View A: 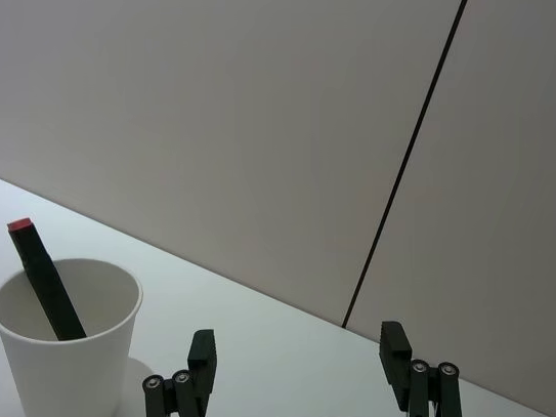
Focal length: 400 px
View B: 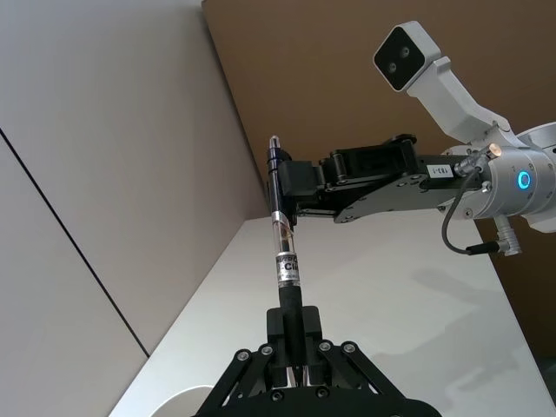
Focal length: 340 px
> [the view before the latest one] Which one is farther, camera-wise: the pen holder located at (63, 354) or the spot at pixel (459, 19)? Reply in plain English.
The spot at pixel (459, 19) is farther.
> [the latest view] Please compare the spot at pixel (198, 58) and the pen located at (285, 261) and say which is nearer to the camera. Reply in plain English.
The pen located at (285, 261), it seems.
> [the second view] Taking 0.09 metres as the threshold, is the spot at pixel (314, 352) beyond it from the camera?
Yes.
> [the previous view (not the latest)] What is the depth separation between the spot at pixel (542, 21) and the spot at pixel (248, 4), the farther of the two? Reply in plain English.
The spot at pixel (248, 4) is 0.086 metres farther back.
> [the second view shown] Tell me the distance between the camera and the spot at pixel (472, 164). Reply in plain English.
I'd estimate 0.241 metres.
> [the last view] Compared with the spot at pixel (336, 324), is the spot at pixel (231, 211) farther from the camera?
Yes.
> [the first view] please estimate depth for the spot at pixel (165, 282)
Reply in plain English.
Maybe 0.540 metres.
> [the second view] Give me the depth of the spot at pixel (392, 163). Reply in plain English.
I'd estimate 0.211 metres.
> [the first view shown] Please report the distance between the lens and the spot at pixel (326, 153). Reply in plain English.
It's about 0.468 metres away.
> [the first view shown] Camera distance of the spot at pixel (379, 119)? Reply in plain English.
Its depth is about 0.434 metres.
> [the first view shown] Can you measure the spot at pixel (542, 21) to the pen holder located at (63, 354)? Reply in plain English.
Roughly 0.473 metres in a straight line.
